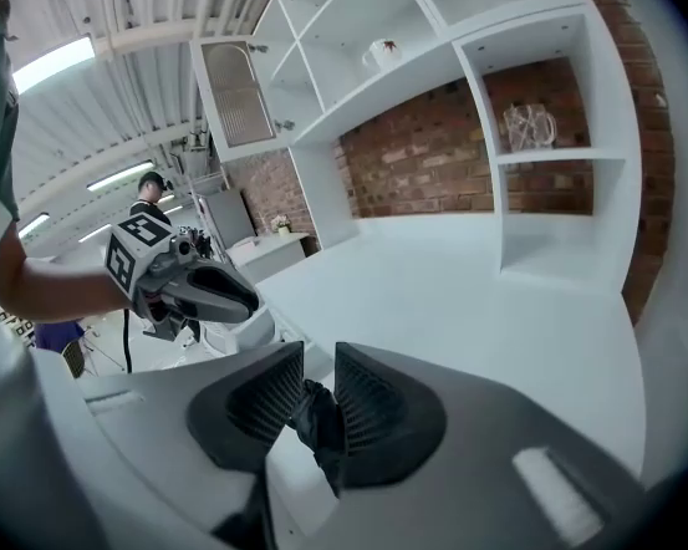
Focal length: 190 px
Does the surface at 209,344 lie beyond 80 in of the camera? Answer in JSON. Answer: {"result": false}
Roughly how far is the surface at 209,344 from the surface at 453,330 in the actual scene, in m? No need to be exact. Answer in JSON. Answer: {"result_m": 1.12}
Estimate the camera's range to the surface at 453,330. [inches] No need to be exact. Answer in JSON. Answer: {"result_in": 13}
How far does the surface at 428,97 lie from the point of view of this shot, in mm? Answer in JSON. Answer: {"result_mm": 477}
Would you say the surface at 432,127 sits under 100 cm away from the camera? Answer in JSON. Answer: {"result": true}
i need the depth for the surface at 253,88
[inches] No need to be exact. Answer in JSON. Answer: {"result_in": 20}
